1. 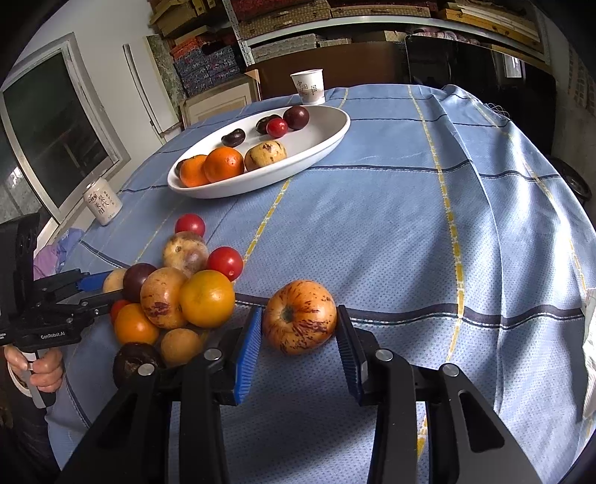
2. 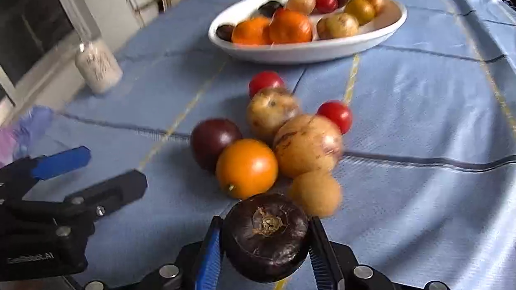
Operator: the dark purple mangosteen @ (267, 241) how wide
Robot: I'd estimate 39 millimeters.
